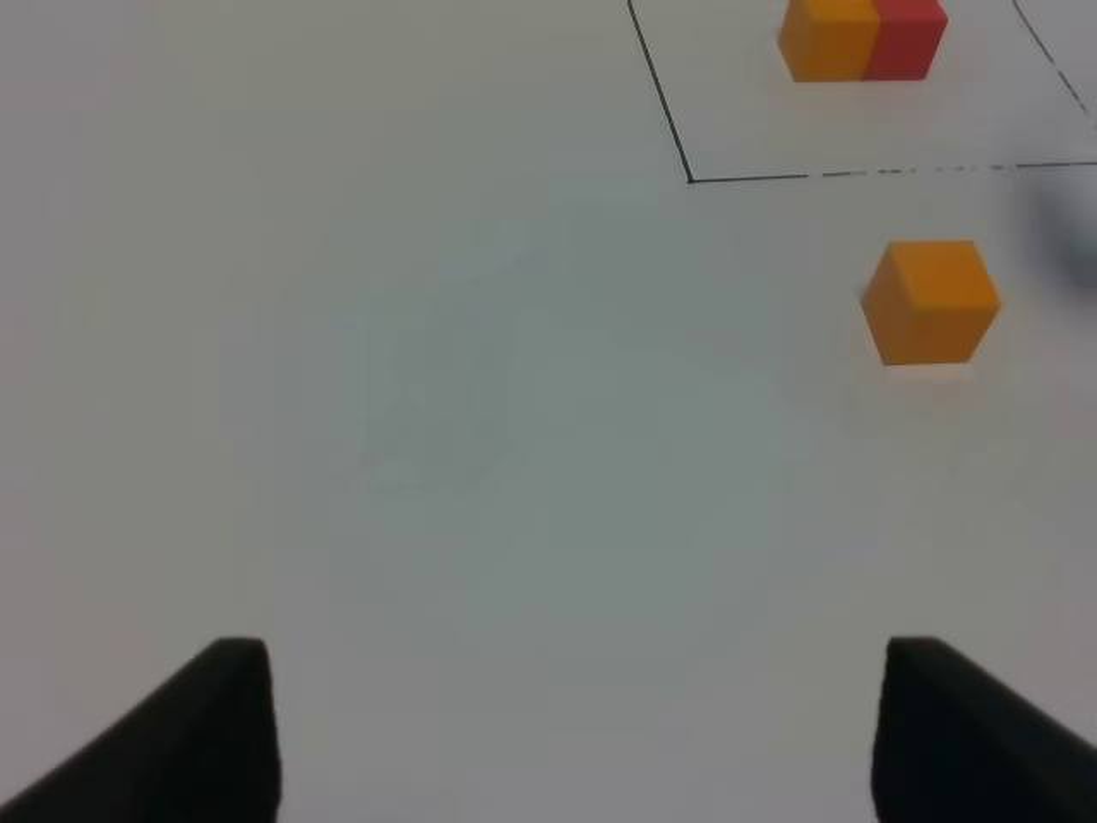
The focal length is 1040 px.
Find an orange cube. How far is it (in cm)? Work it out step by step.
Location: (931, 304)
Edges: (863, 303), (1000, 303)
Span in pixels = 1000 - 863 = 137 px
Real span: about 6.2 cm
Distance = focal length * real span / span in pixels = 1040 * 6.2 / 137 = 47.1 cm
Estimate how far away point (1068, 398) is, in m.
0.479
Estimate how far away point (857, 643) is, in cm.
39.6
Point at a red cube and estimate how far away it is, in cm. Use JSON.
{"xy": [904, 59], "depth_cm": 60.6}
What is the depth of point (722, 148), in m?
0.568
